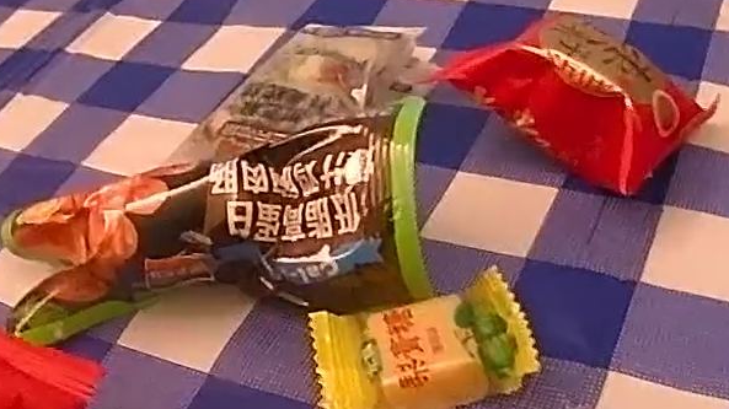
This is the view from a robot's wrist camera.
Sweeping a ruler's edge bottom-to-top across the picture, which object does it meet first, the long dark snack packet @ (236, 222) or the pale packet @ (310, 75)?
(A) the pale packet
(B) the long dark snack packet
B
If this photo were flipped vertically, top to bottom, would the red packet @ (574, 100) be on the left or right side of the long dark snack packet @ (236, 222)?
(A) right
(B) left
A
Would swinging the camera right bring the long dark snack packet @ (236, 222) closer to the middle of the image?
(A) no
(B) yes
A
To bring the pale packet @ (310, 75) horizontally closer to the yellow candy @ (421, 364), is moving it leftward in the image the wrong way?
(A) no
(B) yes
B
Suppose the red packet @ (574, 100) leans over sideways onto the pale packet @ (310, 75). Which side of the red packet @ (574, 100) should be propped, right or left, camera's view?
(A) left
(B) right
A
